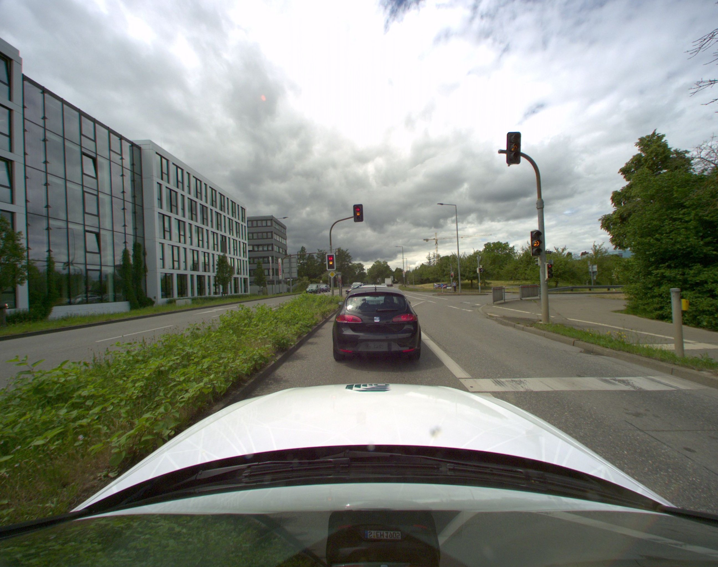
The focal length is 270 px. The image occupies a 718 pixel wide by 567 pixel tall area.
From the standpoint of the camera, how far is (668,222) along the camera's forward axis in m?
9.53

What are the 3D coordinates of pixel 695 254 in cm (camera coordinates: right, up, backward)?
(1087, 89, -882)

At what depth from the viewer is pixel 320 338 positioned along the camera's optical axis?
7530 mm

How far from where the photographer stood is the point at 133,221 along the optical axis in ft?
101

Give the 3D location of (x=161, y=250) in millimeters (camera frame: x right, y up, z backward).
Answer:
(-24182, 3718, -31989)

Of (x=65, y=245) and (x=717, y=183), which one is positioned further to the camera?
(x=65, y=245)

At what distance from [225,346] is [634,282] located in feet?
49.4

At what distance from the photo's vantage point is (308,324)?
7858 millimetres

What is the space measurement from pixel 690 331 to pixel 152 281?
40565mm

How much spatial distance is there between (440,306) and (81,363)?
15487 millimetres

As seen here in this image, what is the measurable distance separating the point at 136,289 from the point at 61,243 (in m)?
7.34

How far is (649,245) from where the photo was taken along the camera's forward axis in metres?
9.98

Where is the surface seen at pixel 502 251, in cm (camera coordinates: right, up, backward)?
(3155, 685, -6139)

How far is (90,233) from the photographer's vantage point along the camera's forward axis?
24.9 m

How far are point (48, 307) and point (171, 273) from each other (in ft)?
41.2

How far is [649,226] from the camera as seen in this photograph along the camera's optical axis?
9868 mm

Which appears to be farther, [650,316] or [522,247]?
[522,247]

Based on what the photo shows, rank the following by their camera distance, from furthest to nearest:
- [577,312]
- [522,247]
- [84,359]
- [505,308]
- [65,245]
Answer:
[522,247] → [65,245] → [505,308] → [577,312] → [84,359]

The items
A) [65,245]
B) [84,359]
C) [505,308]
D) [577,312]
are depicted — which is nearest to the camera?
[84,359]

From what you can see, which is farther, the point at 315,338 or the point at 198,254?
the point at 198,254

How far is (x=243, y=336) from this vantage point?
6.24 m

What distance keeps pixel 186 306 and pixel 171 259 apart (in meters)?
20.2

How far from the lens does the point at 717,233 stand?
837 cm
